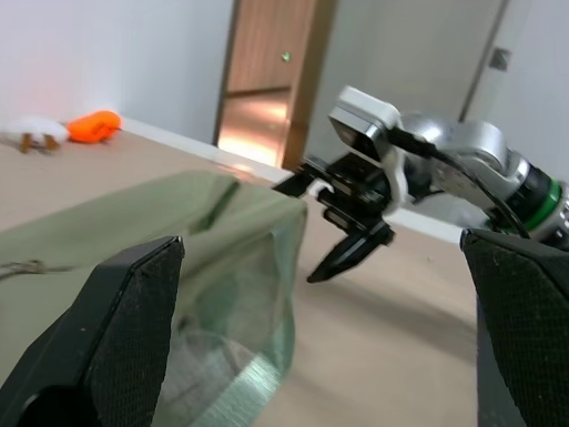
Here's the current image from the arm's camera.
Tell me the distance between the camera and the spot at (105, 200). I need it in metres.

0.256 m

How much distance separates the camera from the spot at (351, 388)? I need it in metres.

0.336 m

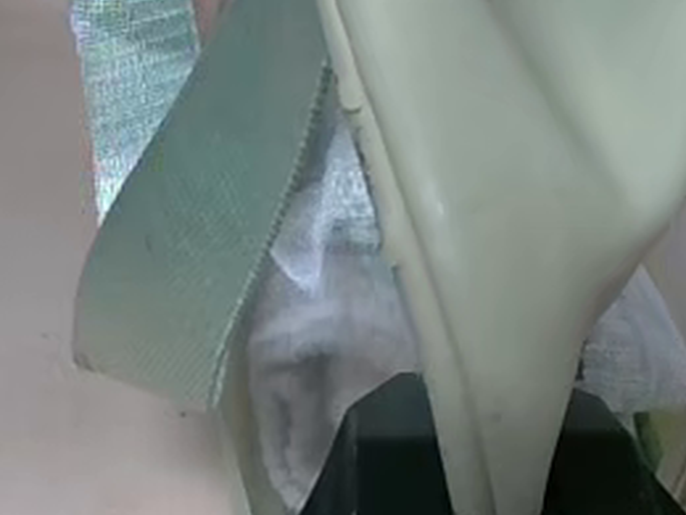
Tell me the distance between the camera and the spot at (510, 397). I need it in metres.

0.068 m

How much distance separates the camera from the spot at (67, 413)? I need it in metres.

0.208 m

